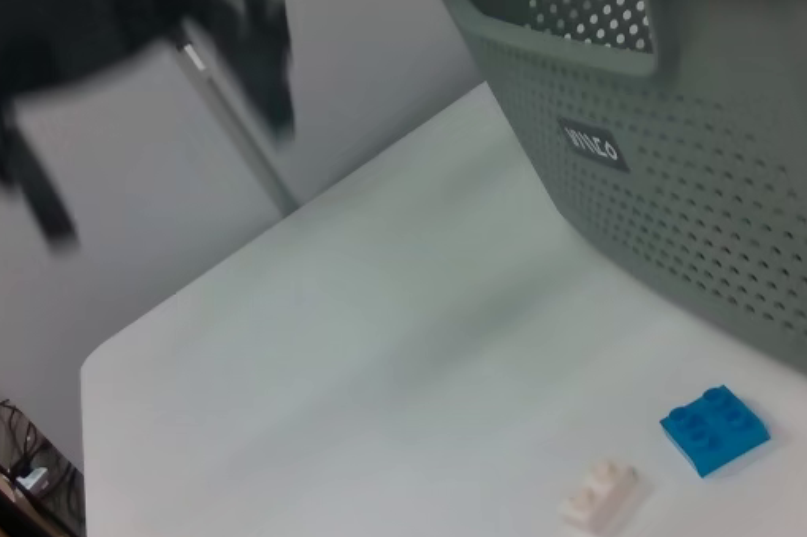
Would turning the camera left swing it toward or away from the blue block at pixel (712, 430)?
away from
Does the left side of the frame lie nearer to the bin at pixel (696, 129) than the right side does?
no
